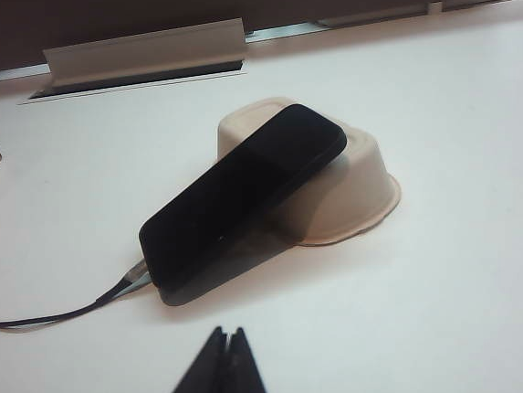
Physically, the phone is about 163 mm in length.
